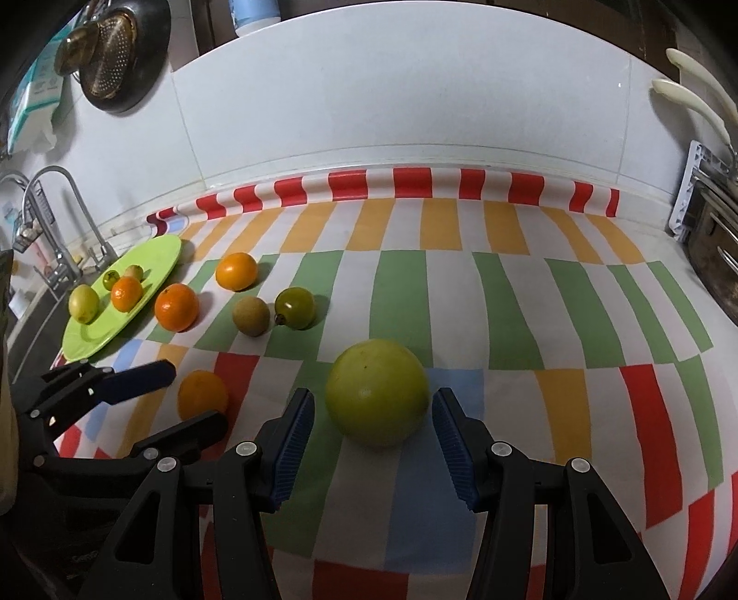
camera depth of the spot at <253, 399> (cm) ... 15.6
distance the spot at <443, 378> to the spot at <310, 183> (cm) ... 27.2
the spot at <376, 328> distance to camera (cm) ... 18.4
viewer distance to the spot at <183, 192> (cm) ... 34.9
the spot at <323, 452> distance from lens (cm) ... 13.1
